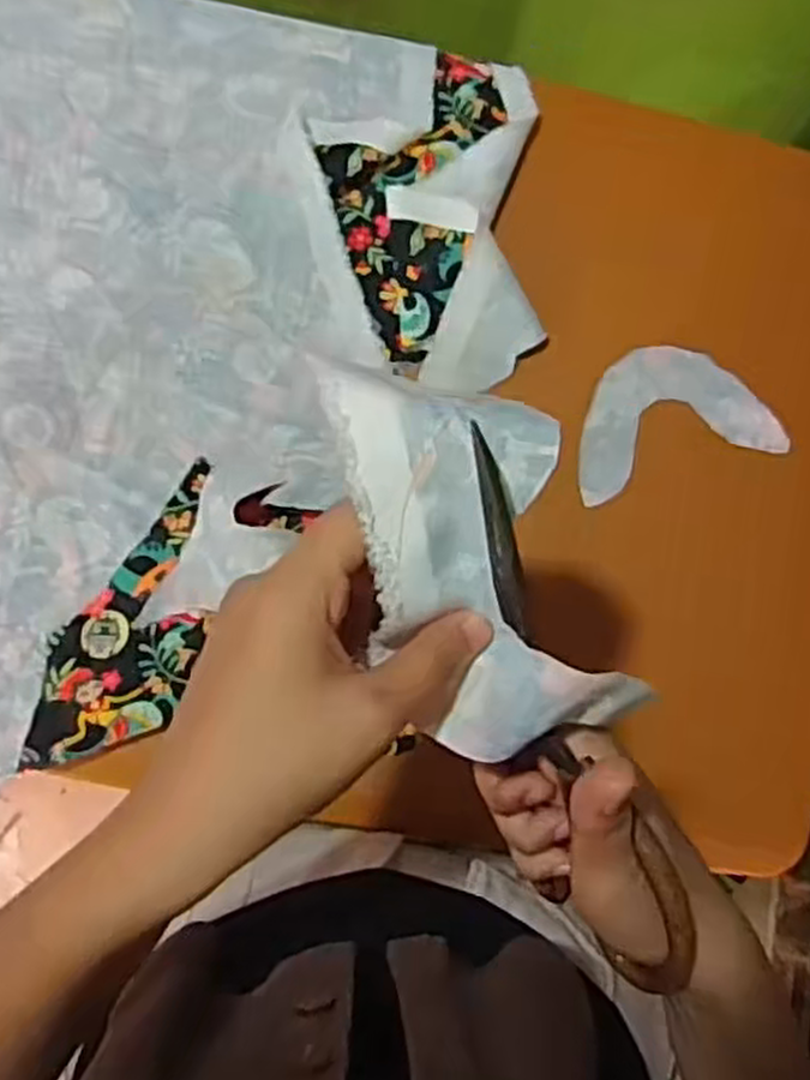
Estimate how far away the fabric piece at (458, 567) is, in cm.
29.1
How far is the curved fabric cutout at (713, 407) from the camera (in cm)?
59.1
